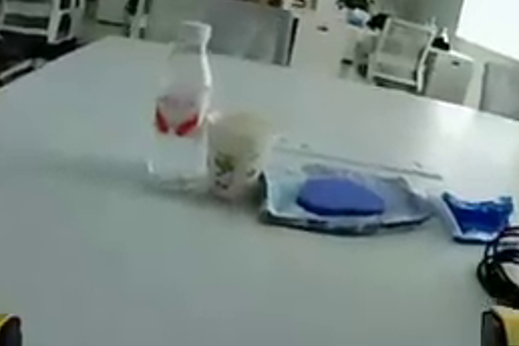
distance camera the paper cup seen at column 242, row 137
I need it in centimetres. 42.5 cm
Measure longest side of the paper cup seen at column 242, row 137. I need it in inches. 3.7 in
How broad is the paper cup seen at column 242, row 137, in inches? 2.4 in
